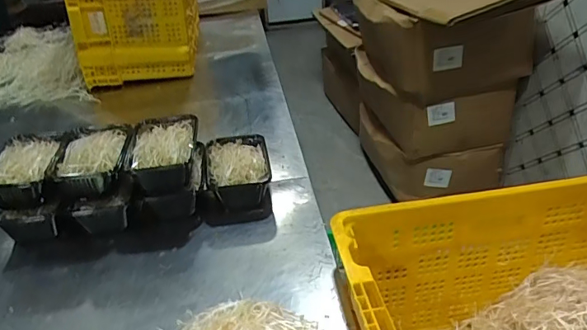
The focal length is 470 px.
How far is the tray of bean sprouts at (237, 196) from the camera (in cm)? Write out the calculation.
Endpoints: (236, 135), (236, 224)
True span ~ 17.3 cm
Span in the image = 224 - 135 = 89 px
Depth = focal length * true span / span in the image = 470 * 17.3 / 89 = 91.4 cm
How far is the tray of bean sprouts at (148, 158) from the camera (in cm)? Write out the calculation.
Endpoints: (161, 117), (161, 195)
True span ~ 14.4 cm
Span in the image = 195 - 117 = 78 px
Depth = focal length * true span / span in the image = 470 * 14.4 / 78 = 86.8 cm
